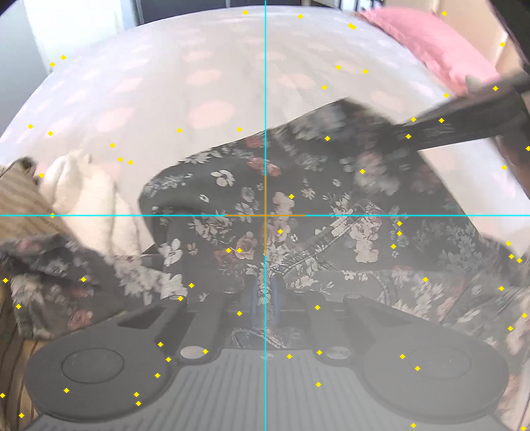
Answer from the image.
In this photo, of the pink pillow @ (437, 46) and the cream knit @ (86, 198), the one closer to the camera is the cream knit.
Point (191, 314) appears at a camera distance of 3.4 inches.
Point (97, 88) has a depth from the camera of 15.8 inches.
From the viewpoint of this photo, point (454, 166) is 11.8 inches away.
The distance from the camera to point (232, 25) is 24.5 inches.
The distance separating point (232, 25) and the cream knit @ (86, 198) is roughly 29.7 inches.
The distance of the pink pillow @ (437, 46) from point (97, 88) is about 40.1 inches.
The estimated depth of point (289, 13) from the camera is 30.4 inches.
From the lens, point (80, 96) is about 15.4 inches away.
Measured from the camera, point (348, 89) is 15.1 inches away.
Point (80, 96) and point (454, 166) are 29.5 inches apart.
